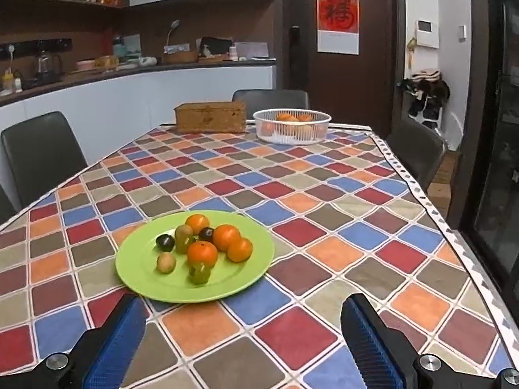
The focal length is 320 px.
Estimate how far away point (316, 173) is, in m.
0.74
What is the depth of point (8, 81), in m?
1.21
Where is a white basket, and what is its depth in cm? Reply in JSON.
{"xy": [285, 136], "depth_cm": 95.6}
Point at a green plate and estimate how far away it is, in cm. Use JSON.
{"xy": [145, 288], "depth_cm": 36.0}
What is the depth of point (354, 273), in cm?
40.5
